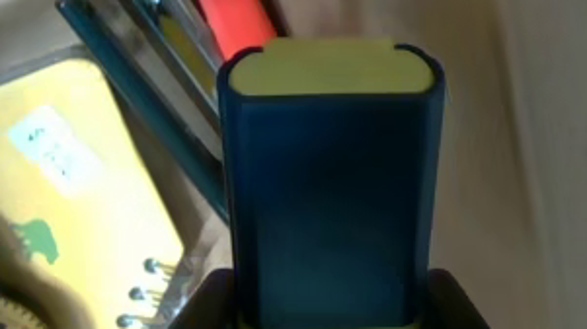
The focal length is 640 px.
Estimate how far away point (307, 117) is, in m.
0.071
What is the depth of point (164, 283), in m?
0.160
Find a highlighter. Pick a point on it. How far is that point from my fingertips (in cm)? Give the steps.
Where the fingertips would meet: pixel (319, 305), depth ≈ 9.5 cm
Highlighter: pixel (330, 102), depth ≈ 7.1 cm
Ahead = object depth − fingertip depth = 7.1 − 9.5 = -2.4 cm
Right of the fingertips ≈ 0.2 cm
Down from the fingertips ≈ -3.1 cm
Straight-line distance = √(ahead² + right² + down²) = √((-2.4)² + 0.2² + (-3.1)²) = 3.9 cm
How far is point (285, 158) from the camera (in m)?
0.073
